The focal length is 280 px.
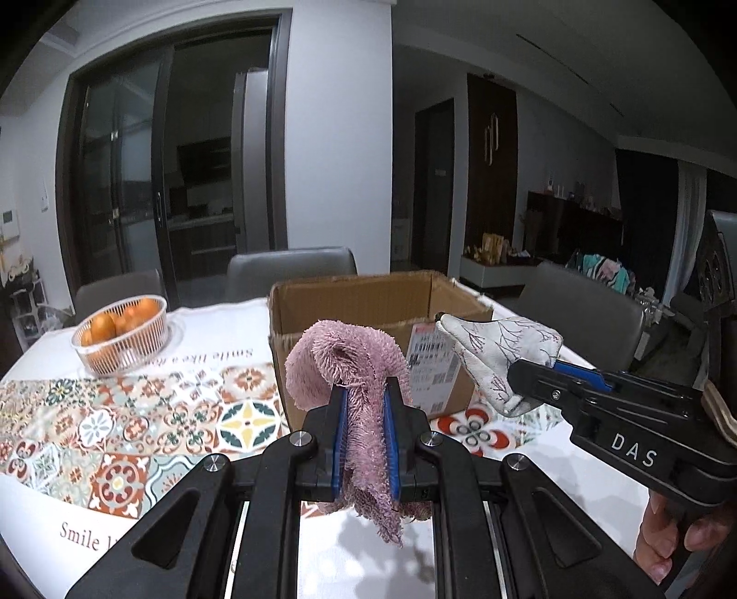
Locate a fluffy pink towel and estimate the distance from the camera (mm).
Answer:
(343, 357), 104 mm

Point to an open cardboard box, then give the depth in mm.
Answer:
(369,295), 399 mm

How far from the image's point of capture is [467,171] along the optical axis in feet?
7.70

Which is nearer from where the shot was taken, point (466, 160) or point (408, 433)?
point (408, 433)

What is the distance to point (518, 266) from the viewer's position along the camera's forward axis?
242.2 centimetres

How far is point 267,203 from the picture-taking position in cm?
140.7

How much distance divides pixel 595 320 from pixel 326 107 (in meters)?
1.49

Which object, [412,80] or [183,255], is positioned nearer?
[412,80]

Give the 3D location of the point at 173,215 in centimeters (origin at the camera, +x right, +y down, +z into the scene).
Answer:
(-245.7, -125.5, 286.5)

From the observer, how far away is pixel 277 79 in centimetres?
105.3

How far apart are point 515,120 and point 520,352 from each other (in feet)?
10.72

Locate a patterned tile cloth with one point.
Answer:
(115, 429)

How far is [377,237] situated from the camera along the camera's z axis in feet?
5.18

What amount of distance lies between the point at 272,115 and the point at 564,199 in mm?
3202

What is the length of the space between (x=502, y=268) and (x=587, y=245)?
6.258 ft

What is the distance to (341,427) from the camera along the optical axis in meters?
0.09

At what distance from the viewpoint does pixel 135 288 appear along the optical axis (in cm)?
61.8

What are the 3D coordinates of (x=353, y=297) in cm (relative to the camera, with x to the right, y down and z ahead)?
(-1.7, -2.2, 39.4)

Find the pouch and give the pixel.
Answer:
(498, 350)

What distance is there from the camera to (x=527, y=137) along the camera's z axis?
2288 mm

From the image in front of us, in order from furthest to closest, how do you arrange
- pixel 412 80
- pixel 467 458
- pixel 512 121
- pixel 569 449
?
1. pixel 412 80
2. pixel 512 121
3. pixel 569 449
4. pixel 467 458
